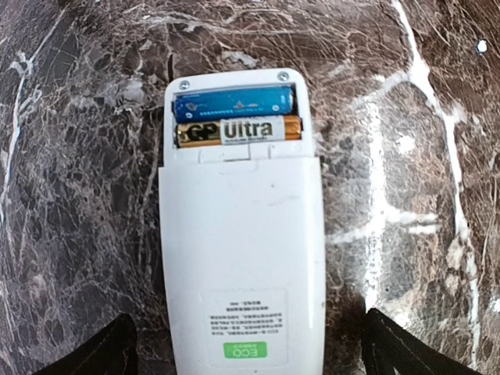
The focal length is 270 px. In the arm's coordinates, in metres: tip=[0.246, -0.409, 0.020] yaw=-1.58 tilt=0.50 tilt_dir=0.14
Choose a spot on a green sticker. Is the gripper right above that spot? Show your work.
Green sticker: at (235, 351)
Spot straight below the gripper: (249, 330)
Error right in the image ≈ -0.004 m
Error up in the image ≈ -0.003 m
Image right, in the arm's axes = (cos(yaw), sin(yaw)) = (cos(-1.58), sin(-1.58)) = (-0.009, -1.000)
Image up, in the arm's axes = (-sin(yaw), cos(yaw)) = (1.000, -0.009)
Move = error right × image right + error up × image up = -0.004 × (-0.009, -1.000) + (-0.003) × (1.000, -0.009) = (-0.003, 0.004) m
Target = tip + move = (0.246, -0.409) + (-0.003, 0.004) = (0.243, -0.405) m
Distance to move = √((-0.003)² + 0.004²) = 0.005 m
Lined up (within 0.02 m)? 0.005 < 0.02, so yes
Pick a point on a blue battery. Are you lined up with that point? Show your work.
Blue battery: at (208, 105)
Spot straight below the gripper: (249, 330)
Error right in the image ≈ -0.013 m
Error up in the image ≈ 0.083 m
Image right, in the arm's axes = (cos(yaw), sin(yaw)) = (cos(-1.58), sin(-1.58)) = (-0.009, -1.000)
Image up, in the arm's axes = (-sin(yaw), cos(yaw)) = (1.000, -0.009)
Move = error right × image right + error up × image up = -0.013 × (-0.009, -1.000) + 0.083 × (1.000, -0.009) = (0.083, 0.012) m
Target = tip + move = (0.246, -0.409) + (0.083, 0.012) = (0.329, -0.397) m
Distance to move = √(0.083² + 0.012²) = 0.084 m
Lined up (within 0.02 m)? 0.084 ≥ 0.02, so no
